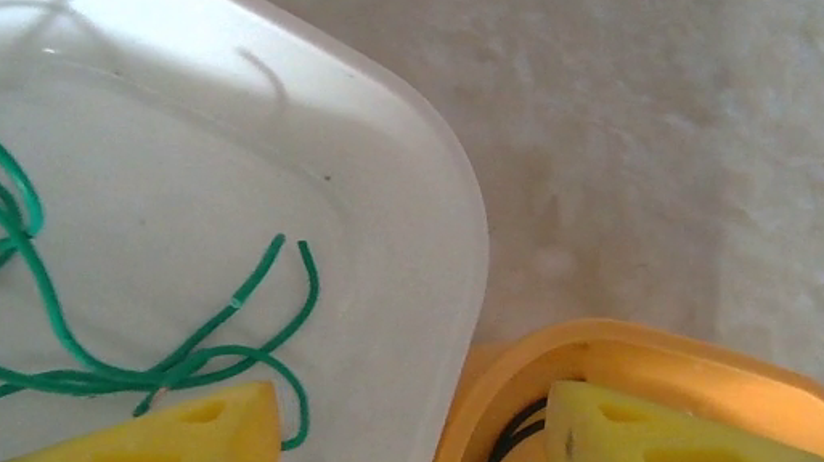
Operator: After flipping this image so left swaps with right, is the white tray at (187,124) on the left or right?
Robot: right
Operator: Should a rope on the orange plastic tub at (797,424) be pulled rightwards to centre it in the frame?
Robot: no
